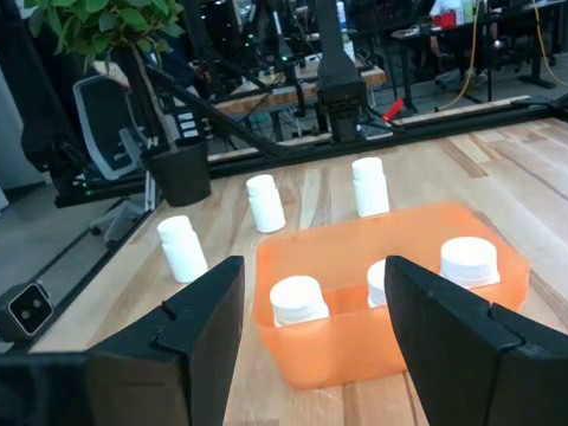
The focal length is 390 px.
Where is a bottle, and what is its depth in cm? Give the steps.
Position in the image: (179, 238)
Edges: (166, 255), (199, 242)
Size in the image = sqrt((199 - 166)**2 + (255 - 242)**2) = 35 px
True size ~ 3.9 cm
Distance = focal length * true size / size in the image = 390 * 3.9 / 35 = 43.5 cm
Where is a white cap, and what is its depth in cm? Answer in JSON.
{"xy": [469, 252], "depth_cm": 26.2}
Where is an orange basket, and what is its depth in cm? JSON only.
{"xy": [331, 350], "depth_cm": 25.5}
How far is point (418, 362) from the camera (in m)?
0.087
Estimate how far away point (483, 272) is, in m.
0.253
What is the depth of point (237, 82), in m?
2.073
